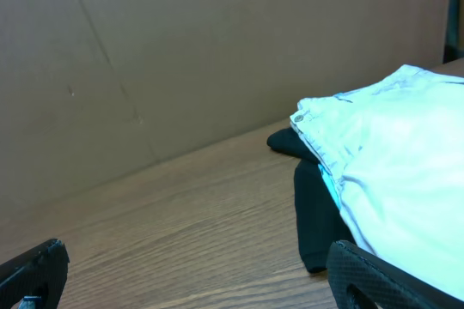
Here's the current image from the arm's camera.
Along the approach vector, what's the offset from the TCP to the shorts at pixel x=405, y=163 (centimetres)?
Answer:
20.5 cm forward.
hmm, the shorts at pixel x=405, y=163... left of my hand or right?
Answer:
Hmm, right.
